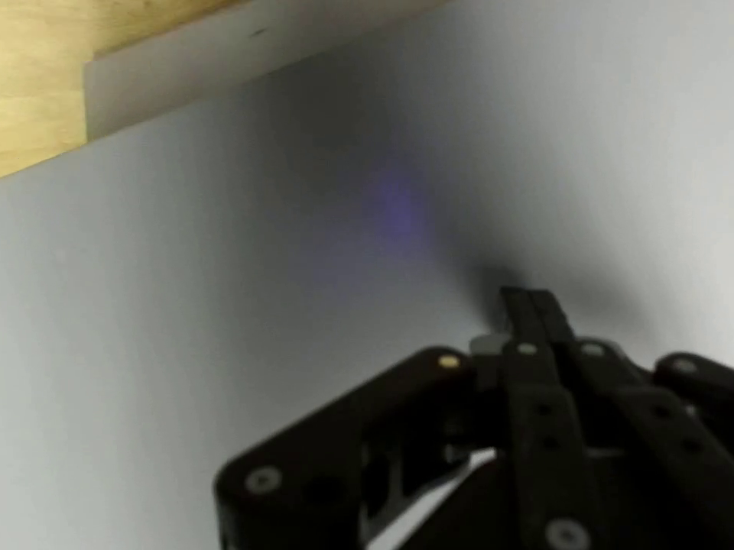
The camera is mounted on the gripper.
(1) Compute the depth of the point at (567, 467) in camera coordinates.
Solution: 7.9 cm.
(2) Camera-to-point at (701, 494) range?
Solution: 7.3 cm.
(3) Which of the point at (548, 392) or the point at (526, 296) is the shorter distance from the camera?
Solution: The point at (548, 392).
(4) Depth of the point at (261, 481) from the viewer?
Solution: 8.6 cm.
